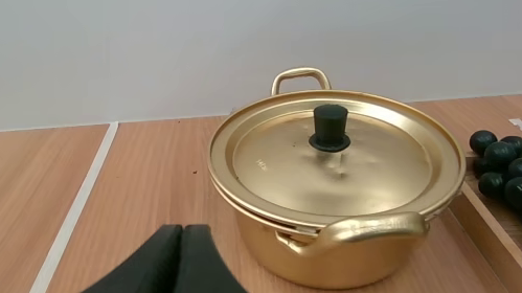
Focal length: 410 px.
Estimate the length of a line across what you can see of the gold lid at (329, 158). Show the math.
Actual size ≈ 16.5 cm
Edges: (227, 118), (446, 205)
Apparent size = √((446 - 227)² + (205 - 118)²) = 236 px
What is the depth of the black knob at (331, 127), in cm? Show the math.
Actual size ≈ 3.0 cm
Edges: (328, 150), (335, 105)
Apparent size = √((335 - 328)² + (150 - 105)²) = 46 px
Depth = focal length · actual size / apparent size = 410 · 3.0 / 46 = 26.7 cm
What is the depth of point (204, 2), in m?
0.427
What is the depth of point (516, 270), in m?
0.248
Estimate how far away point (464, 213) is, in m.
0.302
